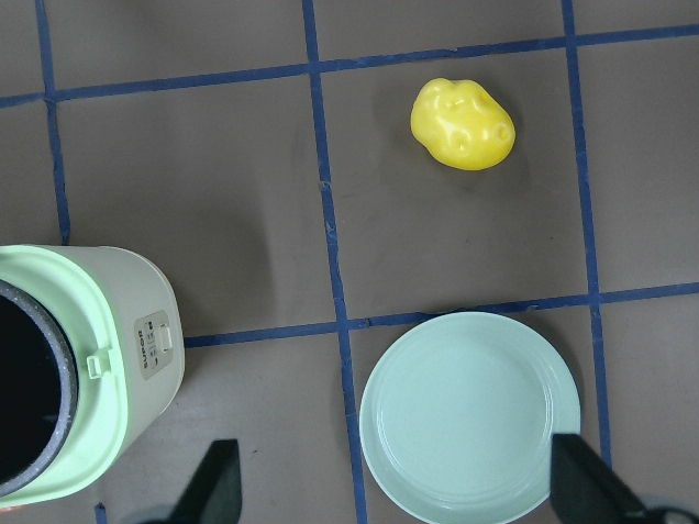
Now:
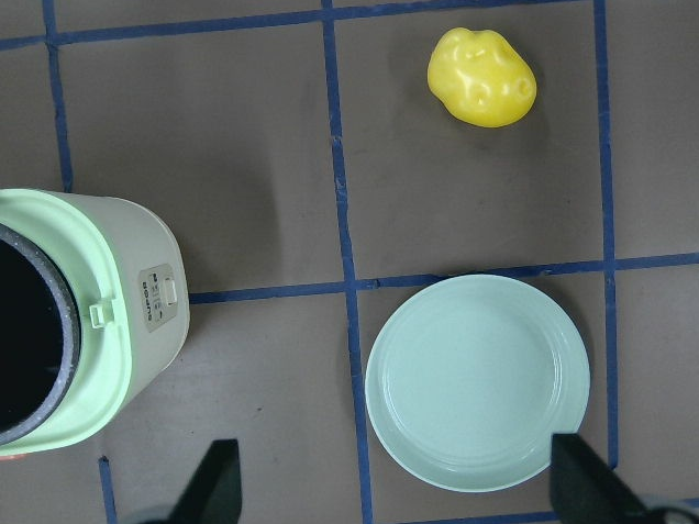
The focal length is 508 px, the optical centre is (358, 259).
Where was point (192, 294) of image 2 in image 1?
[187, 339]
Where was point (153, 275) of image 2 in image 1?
[148, 323]
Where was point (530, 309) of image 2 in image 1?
[518, 344]
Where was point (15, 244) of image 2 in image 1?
[15, 299]
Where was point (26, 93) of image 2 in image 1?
[26, 148]
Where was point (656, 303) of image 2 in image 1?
[642, 335]
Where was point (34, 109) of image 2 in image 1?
[33, 162]
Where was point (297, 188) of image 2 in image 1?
[288, 232]
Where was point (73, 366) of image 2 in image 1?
[70, 417]
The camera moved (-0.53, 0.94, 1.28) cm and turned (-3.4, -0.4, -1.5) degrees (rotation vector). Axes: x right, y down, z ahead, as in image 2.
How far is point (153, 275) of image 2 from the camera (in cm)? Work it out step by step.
In image 1: (148, 323)
Lens distortion: small
Corrected for the turn = (148, 323) rotated by (3.4, 0.4, 1.5) degrees = (152, 287)
Shift in y = 287 - 275 = 12 px
Pixels from centre = 287 - 259 = 28 px
Depth = (focal length × move down - pixels from centre × move ahead) / shift = (508 × 0.94 - 28 × 1.28) / 12 = (477.52 - 35.84) / 12 = 441.68 / 12 = 36.8 cm
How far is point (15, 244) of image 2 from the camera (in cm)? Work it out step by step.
In image 1: (15, 299)
Lens distortion: small
Corrected for the turn = (15, 299) rotated by (3.4, 0.4, 1.5) degrees = (20, 260)
Shift in y = 260 - 244 = 16 px
Pixels from centre = 260 - 259 = 1 px
Depth = (focal length × move down - pixels from centre × move ahead) / shift = (508 × 0.94 - 1 × 1.28) / 16 = (477.52 - 1.28) / 16 = 476.24 / 16 = 29.8 cm
